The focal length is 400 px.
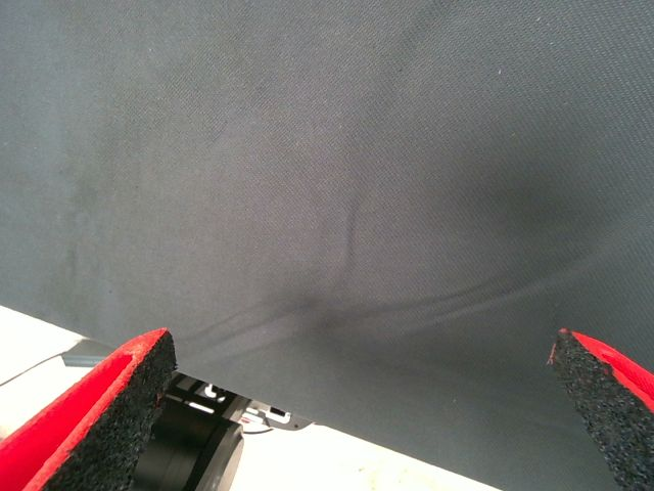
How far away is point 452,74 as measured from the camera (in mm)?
118

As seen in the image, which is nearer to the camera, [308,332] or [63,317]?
[308,332]

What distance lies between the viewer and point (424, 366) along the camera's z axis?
156 mm

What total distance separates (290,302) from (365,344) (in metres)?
0.034

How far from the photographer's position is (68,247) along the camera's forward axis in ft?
0.553

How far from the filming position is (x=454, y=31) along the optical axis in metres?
0.113

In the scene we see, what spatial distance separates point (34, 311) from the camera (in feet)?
0.611

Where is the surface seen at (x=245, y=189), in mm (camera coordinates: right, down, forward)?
(-31, -23, 144)

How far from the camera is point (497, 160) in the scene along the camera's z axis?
124 millimetres

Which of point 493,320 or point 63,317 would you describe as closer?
point 493,320

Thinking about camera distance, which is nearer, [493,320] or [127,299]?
[493,320]

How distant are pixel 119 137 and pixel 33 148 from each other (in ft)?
0.134

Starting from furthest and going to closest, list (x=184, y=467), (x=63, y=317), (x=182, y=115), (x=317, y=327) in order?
(x=184, y=467) → (x=63, y=317) → (x=317, y=327) → (x=182, y=115)

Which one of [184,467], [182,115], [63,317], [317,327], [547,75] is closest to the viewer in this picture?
[547,75]

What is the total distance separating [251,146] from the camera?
0.138 meters

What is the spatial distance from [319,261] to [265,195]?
0.103ft

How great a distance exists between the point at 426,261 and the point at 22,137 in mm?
164

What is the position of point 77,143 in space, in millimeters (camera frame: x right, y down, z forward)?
(-98, -42, 151)

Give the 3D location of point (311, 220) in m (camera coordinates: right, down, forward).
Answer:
(-0.007, -0.012, 0.143)

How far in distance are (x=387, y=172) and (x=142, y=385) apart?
0.310ft

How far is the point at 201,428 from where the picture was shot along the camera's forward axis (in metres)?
0.457

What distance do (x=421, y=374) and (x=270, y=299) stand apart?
6.8cm

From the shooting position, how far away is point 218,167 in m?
0.143
